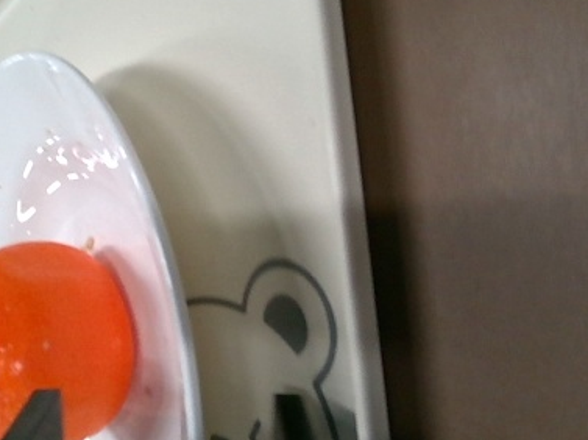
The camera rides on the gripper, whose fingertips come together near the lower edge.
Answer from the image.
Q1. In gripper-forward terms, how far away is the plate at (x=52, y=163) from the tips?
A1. Looks like 4in.

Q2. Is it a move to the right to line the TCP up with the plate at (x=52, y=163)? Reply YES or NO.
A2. NO

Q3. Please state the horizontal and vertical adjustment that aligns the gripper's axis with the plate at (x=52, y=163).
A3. The gripper should go 2in left and 3in up.

